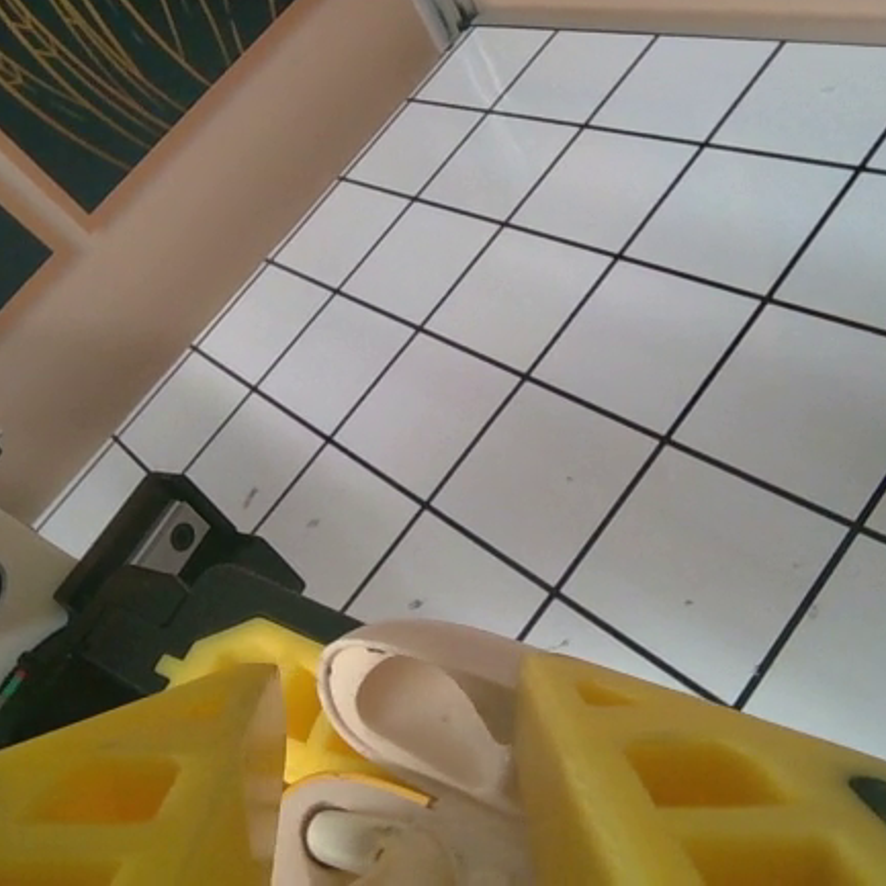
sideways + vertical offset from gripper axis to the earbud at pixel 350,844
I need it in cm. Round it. left 1; down 2
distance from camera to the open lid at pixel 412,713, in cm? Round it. 10
